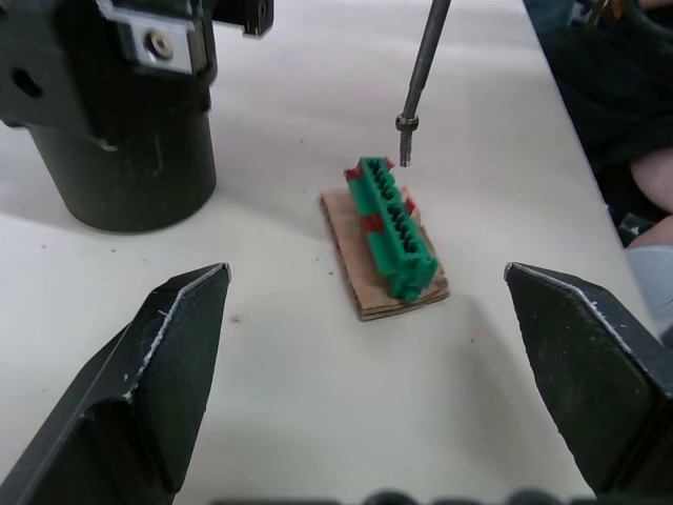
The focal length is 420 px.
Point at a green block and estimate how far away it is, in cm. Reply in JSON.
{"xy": [405, 260], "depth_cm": 10.1}
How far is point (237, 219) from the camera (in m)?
0.135
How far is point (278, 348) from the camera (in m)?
0.105
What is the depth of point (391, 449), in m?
0.090
